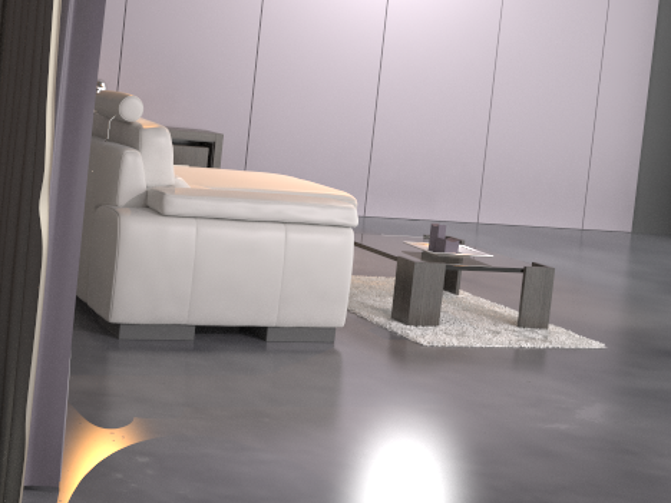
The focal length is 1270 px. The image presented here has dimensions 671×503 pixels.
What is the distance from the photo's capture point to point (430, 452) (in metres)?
3.57

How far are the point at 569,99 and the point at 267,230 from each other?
6.06m

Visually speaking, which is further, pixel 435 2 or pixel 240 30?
pixel 435 2

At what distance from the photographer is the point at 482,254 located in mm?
5713

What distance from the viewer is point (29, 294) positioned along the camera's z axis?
2.37 meters

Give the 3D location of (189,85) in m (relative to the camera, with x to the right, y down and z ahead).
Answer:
(-1.02, -1.17, 8.83)

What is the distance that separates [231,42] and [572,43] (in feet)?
9.57

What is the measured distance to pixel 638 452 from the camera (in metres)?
3.83

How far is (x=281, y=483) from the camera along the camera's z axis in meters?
3.15

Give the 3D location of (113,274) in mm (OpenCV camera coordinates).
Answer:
(-775, 79, 4440)

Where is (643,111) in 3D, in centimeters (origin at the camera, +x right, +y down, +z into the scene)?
(254, -117, 1054)

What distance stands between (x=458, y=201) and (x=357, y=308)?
448cm

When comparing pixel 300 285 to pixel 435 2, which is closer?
pixel 300 285

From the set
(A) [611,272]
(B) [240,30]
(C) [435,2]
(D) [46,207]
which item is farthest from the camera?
(C) [435,2]

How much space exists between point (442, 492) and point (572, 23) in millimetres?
7469

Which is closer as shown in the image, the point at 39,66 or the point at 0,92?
the point at 39,66

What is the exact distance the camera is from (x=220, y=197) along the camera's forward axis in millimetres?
4571

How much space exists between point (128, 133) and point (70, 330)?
206cm

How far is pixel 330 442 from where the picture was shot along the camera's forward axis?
140 inches

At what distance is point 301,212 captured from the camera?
470cm

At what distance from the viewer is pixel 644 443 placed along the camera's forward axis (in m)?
3.93

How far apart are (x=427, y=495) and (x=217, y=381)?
1.08 metres

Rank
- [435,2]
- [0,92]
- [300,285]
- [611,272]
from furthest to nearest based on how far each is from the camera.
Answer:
[435,2] > [611,272] > [300,285] > [0,92]
